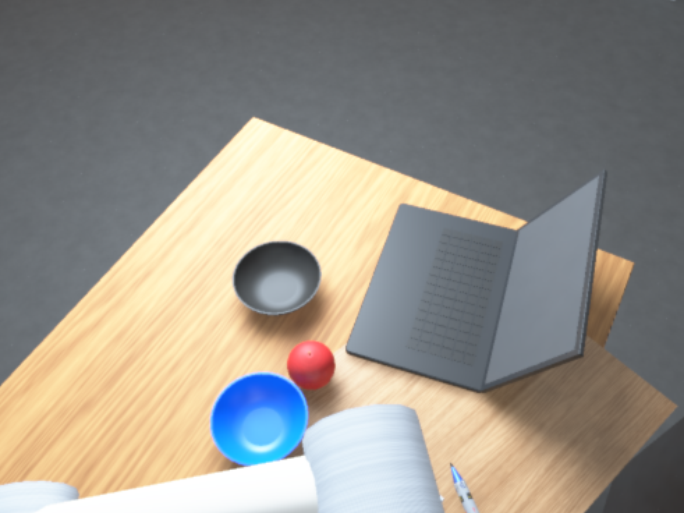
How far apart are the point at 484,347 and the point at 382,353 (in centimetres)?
16.7

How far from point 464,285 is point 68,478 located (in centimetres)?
70.4

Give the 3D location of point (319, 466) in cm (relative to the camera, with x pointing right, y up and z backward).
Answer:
(-1.4, -13.1, -36.5)

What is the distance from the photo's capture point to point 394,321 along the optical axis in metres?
1.001

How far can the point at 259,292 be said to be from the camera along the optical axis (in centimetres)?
105.4

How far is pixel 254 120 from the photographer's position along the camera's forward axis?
132.8 centimetres

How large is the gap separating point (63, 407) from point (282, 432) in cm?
35.7

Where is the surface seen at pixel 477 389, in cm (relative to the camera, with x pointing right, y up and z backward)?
(21.2, -20.9, -92.5)

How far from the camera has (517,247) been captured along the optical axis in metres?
1.070

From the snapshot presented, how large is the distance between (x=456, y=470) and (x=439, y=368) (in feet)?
0.533

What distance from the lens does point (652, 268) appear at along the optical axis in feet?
6.979

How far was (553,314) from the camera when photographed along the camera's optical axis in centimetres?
85.2

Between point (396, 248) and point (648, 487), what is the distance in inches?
34.17

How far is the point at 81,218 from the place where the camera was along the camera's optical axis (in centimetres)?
233.0

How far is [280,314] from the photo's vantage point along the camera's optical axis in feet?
3.237

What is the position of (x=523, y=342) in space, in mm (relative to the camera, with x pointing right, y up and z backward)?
(271, -128, -886)

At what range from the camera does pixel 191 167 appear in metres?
2.478

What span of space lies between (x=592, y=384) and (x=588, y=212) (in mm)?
271
